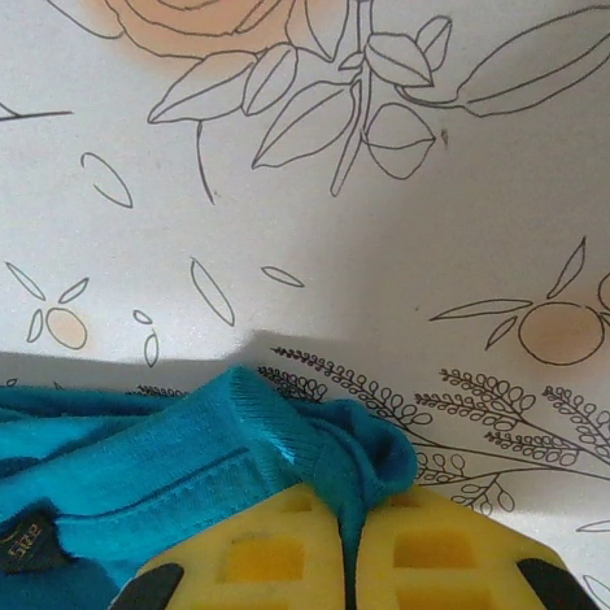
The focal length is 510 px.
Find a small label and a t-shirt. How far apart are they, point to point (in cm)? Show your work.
Small label: pixel (17, 548), depth ~ 10.8 cm
T-shirt: pixel (248, 448), depth ~ 9.0 cm
Offset across the image ~ 6.0 cm
Depth offset = 10.8 - 9.0 = 1.8 cm
Distance = sqrt(offset across the image**2 + depth offset**2) = sqrt(6.0**2 + 1.8**2) = 6.3 cm
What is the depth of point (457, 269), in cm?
7.3
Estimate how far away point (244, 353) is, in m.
0.090
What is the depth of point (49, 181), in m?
0.084
